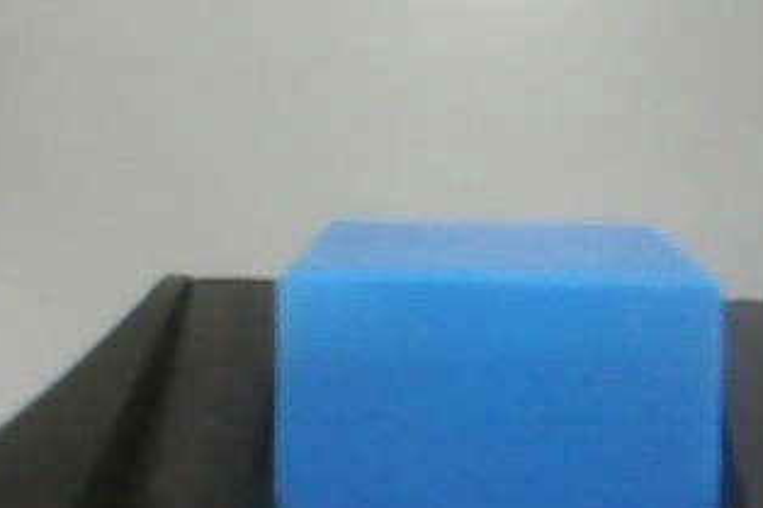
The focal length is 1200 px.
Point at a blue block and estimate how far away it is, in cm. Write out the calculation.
Pixel: (499, 392)
Endpoints: (275, 466), (720, 470)
Apparent size = sqrt((720 - 275)^2 + (470 - 466)^2) = 445 px
Physical size: about 3.6 cm
Depth = focal length * physical size / apparent size = 1200 * 3.6 / 445 = 9.7 cm
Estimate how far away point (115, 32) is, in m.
1.54
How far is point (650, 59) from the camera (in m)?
1.67
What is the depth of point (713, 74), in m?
1.66
